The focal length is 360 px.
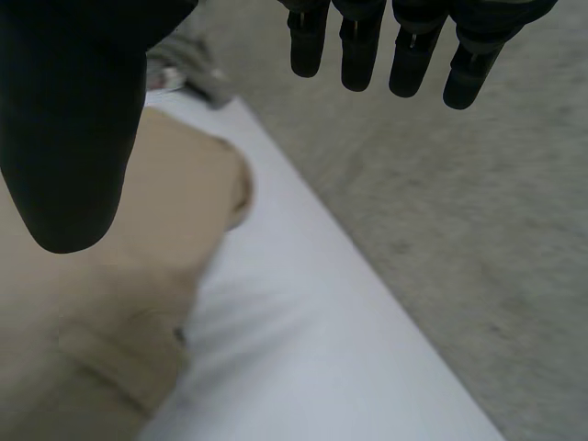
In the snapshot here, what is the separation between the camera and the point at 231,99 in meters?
0.816

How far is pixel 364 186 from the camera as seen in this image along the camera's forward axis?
715mm

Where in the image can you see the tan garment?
[120,304]

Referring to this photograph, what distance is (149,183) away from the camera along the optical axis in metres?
0.402

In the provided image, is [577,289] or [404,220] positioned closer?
[577,289]

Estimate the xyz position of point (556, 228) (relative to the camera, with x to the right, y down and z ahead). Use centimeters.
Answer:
(41.2, 1.7, 55.6)

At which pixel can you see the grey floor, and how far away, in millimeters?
(441, 239), 643 millimeters

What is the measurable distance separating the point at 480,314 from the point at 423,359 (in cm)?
12.9

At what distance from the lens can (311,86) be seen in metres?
0.766

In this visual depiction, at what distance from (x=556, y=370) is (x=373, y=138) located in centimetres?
49.0

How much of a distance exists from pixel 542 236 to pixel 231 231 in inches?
19.06

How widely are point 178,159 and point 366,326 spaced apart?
1.152ft

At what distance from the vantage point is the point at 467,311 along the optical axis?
62.6cm

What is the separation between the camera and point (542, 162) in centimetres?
56.2

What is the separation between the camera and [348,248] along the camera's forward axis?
69.6 cm

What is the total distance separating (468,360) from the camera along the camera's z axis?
2.060 ft

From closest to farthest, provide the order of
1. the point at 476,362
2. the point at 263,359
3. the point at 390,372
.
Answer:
1. the point at 263,359
2. the point at 390,372
3. the point at 476,362

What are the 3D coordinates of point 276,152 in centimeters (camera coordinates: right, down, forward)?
(-3.2, -14.0, 78.4)

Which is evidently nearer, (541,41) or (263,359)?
(263,359)
